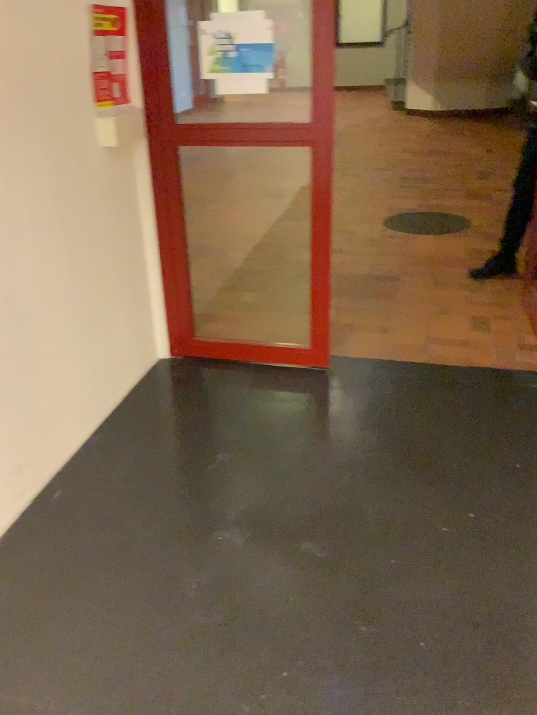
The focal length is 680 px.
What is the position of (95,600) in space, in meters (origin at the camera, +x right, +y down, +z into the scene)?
(-0.50, 0.70, 1.94)

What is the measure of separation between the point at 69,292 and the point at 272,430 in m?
0.96

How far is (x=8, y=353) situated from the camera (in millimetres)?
2191

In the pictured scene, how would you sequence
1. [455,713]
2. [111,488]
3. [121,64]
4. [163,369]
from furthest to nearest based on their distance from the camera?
[163,369] > [121,64] > [111,488] > [455,713]

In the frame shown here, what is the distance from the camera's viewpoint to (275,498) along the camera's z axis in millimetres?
2374

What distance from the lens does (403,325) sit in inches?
144

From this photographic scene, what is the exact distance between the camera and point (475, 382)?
3.08 meters

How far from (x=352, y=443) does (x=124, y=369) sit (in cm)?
109

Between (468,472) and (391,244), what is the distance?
2.77m

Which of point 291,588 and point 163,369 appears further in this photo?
point 163,369

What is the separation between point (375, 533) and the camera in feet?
7.18

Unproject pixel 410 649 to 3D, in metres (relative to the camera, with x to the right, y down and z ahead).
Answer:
(0.37, 0.76, 1.78)

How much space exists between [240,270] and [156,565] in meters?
2.82

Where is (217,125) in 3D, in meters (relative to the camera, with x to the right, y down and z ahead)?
(-0.21, -0.94, 2.78)

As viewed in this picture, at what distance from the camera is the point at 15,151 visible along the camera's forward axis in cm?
213

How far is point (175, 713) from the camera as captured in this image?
1.62 meters

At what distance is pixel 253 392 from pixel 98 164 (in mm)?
1157

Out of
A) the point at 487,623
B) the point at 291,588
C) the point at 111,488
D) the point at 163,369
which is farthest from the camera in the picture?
the point at 163,369

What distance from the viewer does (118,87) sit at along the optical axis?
2.63m

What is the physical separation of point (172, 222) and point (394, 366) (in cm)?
124

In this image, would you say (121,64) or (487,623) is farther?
(121,64)

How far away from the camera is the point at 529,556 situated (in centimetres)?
209

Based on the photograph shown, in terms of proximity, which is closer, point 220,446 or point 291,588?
point 291,588
